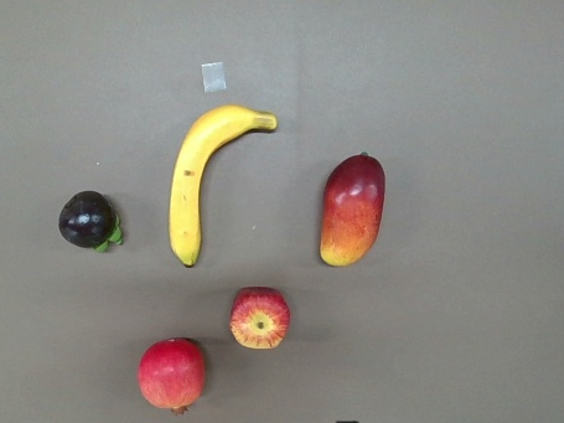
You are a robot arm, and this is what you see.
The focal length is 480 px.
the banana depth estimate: 51.3 centimeters
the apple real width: 6.4 centimeters
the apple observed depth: 51.4 centimeters
